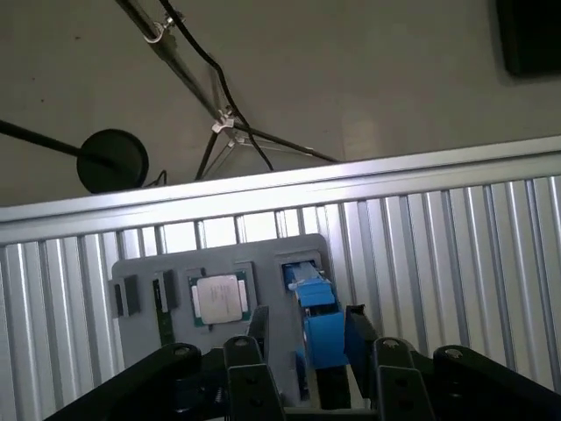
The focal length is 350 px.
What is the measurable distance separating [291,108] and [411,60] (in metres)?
0.44

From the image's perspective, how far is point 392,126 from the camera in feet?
3.79

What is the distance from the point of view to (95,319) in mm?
339

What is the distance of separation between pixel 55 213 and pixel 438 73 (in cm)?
121.4

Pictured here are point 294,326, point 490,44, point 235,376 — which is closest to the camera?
point 235,376

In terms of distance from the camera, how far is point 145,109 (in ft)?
3.94

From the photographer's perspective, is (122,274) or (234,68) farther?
(234,68)

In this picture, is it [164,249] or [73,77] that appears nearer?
[164,249]

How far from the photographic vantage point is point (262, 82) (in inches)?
46.36

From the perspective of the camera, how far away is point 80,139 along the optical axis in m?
1.21

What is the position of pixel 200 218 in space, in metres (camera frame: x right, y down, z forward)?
(-0.077, 0.003, 0.338)

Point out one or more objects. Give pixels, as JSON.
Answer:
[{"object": "thin-legged tripod", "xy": [229, 131]}]

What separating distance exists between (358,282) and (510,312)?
5.72 inches

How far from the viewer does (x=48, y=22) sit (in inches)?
48.08

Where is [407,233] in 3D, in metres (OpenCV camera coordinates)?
(0.123, 0.018, 0.336)

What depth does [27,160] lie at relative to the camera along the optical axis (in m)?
1.22

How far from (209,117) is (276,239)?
3.154ft

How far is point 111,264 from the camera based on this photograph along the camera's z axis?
339 mm
